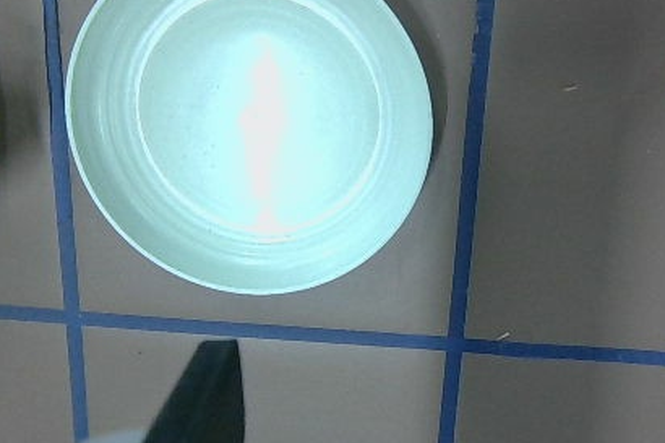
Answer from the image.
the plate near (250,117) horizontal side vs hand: left
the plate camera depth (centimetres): 42
